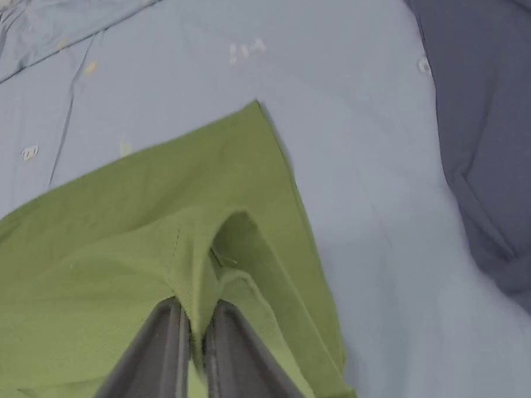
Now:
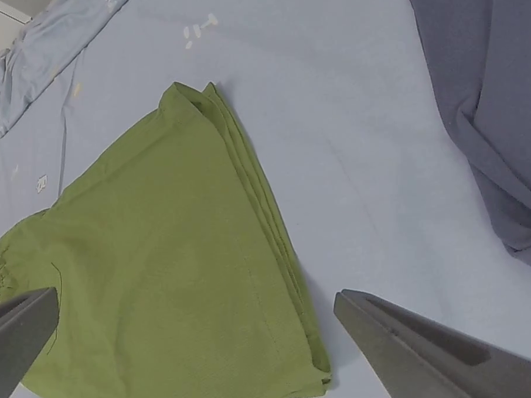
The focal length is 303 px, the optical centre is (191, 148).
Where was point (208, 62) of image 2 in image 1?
[253, 82]
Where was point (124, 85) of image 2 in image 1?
[153, 77]
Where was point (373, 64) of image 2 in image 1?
[398, 121]
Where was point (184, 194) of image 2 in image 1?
[222, 190]
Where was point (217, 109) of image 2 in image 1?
[261, 123]
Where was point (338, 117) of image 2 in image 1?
[367, 154]
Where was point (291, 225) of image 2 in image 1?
[319, 231]
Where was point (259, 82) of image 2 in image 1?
[302, 111]
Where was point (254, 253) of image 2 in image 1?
[288, 249]
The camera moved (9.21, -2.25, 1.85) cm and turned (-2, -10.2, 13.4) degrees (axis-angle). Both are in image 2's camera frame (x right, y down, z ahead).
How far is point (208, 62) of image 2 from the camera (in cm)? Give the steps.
Same point in image 1: (253, 82)
Lens distortion: small
Without the rotation = (253, 82) rotated by (2, 10.2, -13.4) degrees = (293, 47)
Shift in x = 293 - 208 = 85 px
Pixels from centre = 293 - 191 = 102 px
Depth = (focal length × move right - pixels from centre × move ahead) / shift = (303 × 9.21 - 102 × 1.85) / 85 = (2790.63 - 188.7) / 85 = 2601.93 / 85 = 30.6 cm
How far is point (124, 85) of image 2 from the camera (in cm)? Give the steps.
Same point in image 1: (153, 77)
Lens distortion: small
Without the rotation = (153, 77) rotated by (2, 10.2, -13.4) degrees = (190, 71)
Shift in x = 190 - 124 = 66 px
Pixels from centre = 190 - 191 = -1 px
Depth = (focal length × move right - pixels from centre × move ahead) / shift = (303 × 9.21 - (-1) × 1.85) / 66 = (2790.63 - (-1.85)) / 66 = 2792.48 / 66 = 42.3 cm
